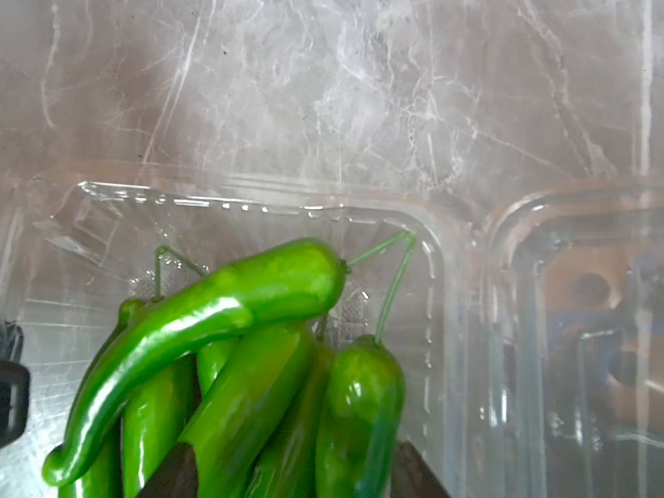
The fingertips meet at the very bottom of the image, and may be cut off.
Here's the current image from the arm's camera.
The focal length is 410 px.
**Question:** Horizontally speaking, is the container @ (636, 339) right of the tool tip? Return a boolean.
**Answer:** true

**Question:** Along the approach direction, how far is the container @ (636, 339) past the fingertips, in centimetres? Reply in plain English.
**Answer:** In the gripper's forward direction, the gap from the tips to the container @ (636, 339) measures 6.6 centimetres.

